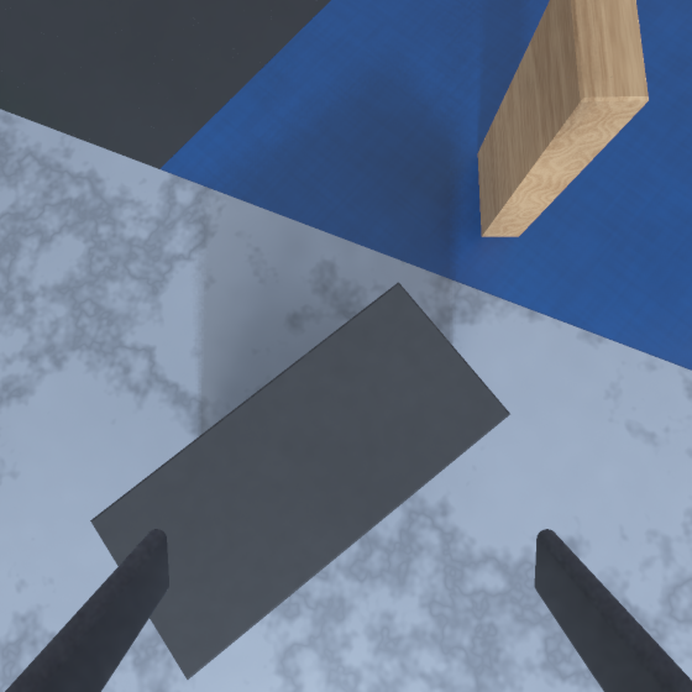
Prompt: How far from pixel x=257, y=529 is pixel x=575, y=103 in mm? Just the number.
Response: 170

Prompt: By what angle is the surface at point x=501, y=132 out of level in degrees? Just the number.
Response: 90

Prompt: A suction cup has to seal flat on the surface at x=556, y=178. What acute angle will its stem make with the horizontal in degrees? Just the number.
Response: 0

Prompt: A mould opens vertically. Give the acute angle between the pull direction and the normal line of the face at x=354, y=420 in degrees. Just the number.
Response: 0

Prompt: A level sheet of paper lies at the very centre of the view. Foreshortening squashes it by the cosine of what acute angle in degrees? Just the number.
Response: 9

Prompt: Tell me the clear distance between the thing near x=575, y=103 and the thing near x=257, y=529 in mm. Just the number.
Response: 78

